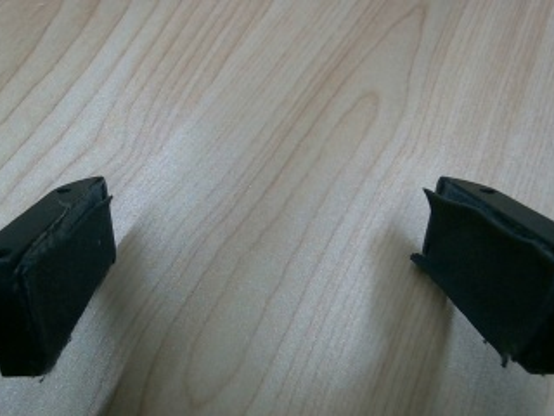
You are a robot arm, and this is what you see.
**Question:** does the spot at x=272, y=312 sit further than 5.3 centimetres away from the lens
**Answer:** Yes.

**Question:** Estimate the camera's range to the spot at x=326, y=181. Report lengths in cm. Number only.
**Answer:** 11.2

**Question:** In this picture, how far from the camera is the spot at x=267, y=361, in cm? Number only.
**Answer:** 9.2

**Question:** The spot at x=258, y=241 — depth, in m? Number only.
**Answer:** 0.103

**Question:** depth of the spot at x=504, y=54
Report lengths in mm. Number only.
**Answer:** 138

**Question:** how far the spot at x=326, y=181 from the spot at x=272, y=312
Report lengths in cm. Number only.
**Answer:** 4.1

